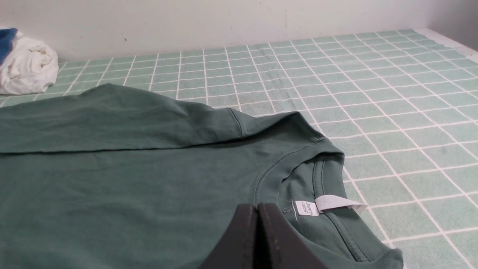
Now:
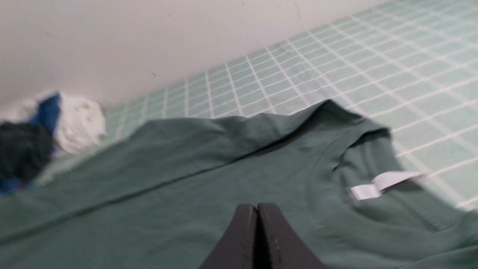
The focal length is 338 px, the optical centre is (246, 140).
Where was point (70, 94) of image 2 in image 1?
[28, 35]
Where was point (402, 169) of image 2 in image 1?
[345, 195]
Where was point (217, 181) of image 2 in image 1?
[164, 163]
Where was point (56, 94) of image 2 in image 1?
[12, 30]
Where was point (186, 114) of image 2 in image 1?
[149, 88]
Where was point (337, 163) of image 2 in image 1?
[287, 174]
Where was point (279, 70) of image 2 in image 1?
[255, 71]
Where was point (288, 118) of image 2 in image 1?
[253, 120]
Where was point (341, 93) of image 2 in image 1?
[308, 109]
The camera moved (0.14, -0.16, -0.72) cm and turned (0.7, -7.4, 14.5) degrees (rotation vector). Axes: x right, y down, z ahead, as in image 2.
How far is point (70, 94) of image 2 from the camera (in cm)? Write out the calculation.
In image 1: (28, 35)
Lens distortion: small
Corrected for the turn = (28, 35) rotated by (-0.7, 7.4, -14.5) degrees = (69, 95)
Shift in x = 69 - 70 = -1 px, too small to triangulate
Depth: about 76.0 cm
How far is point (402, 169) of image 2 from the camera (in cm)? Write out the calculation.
In image 1: (345, 195)
Lens distortion: small
Corrected for the turn = (345, 195) rotated by (-0.7, 7.4, -14.5) degrees = (406, 168)
Shift in x = 406 - 402 = 4 px, too small to triangulate
Depth: about 32.2 cm
